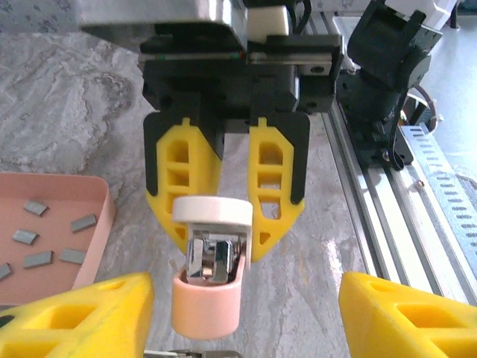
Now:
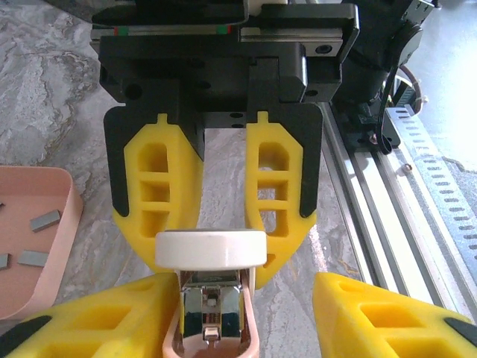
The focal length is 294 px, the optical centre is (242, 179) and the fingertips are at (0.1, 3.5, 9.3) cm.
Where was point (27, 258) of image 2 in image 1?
[68, 255]
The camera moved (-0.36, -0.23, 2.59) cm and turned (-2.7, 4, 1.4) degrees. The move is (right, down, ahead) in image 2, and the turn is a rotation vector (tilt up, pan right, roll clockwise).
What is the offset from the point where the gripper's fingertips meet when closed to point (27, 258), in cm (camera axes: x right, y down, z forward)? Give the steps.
Same point in image 1: (68, 255)
Lens distortion: small
With the camera's turn undone = (68, 255) rotated by (2.7, -4, -1.4) degrees = (43, 248)
Shift in x = 43 − 27 = 16 px
Pixels from centre = 43 − 242 = -199 px
Depth = (focal length × move right − pixels from centre × move ahead) ÷ shift = (294 × (-0.36) − (-199) × 2.59) ÷ 16 = (-105.84 − (-515.41)) ÷ 16 = 409.57 ÷ 16 = 25.6 cm
Right of the camera ≈ -19.0 cm
Down from the camera ≈ 7.0 cm
Offset = (right, down, depth) − fingertips = (-19.0, 7.0, 25.6) − (0.1, 3.5, 9.3) = (-19.1, 3.5, 16.3) cm
Is that point where the fingertips would close? no
